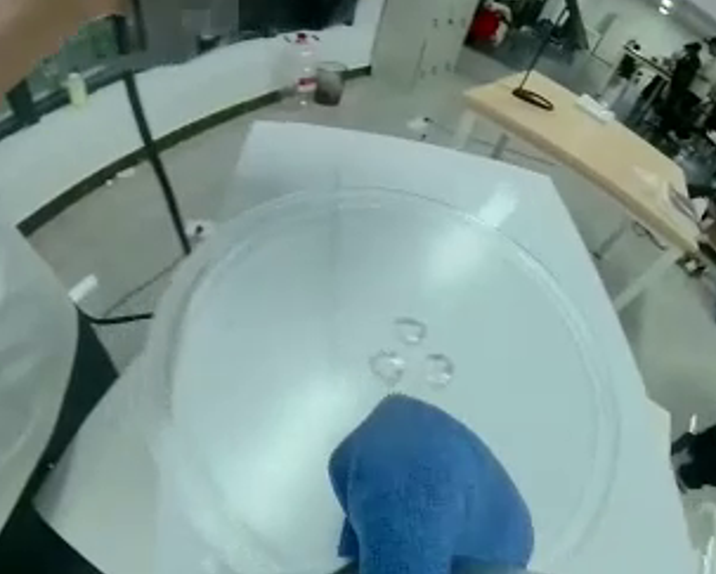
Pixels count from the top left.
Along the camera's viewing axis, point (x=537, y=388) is 0.6 feet out.
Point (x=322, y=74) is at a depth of 7.7 feet.
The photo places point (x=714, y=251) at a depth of 7.4 feet.
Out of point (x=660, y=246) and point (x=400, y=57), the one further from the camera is point (x=400, y=57).
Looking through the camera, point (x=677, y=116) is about 9.7 feet away.
